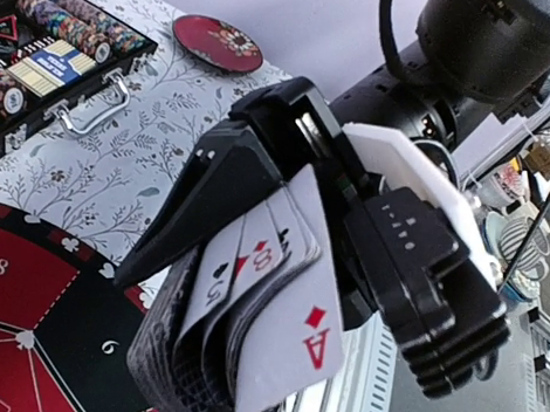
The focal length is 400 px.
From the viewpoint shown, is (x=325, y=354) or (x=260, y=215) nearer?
(x=325, y=354)

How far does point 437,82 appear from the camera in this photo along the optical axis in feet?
0.535

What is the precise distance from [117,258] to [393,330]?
0.303m

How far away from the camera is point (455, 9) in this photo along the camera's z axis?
12.3 cm

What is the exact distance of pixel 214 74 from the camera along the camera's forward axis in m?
0.573

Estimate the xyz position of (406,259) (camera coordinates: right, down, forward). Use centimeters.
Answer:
(2.8, 1.1, 8.2)

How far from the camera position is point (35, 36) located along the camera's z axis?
40.8 cm

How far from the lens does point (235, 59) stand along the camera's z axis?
2.017 ft

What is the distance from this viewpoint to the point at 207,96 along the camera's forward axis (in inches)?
20.90

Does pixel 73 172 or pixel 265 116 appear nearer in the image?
pixel 265 116

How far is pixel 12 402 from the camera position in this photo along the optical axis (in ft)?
0.703

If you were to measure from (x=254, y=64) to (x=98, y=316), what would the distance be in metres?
0.472

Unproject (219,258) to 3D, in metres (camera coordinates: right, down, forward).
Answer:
(-0.017, 0.016, 0.119)

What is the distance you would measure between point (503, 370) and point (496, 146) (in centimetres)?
42.4

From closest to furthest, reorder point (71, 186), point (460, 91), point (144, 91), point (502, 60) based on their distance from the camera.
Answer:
1. point (502, 60)
2. point (460, 91)
3. point (71, 186)
4. point (144, 91)

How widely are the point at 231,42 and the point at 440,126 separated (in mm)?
553

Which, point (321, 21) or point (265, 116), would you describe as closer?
point (265, 116)

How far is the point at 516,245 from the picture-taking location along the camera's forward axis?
66.6 centimetres

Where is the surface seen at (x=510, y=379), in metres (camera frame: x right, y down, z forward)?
(0.390, 0.274, 0.532)

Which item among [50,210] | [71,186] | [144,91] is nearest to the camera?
[50,210]

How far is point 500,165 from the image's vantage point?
800 millimetres

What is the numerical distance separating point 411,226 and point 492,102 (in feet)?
0.323

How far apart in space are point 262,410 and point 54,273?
0.922ft
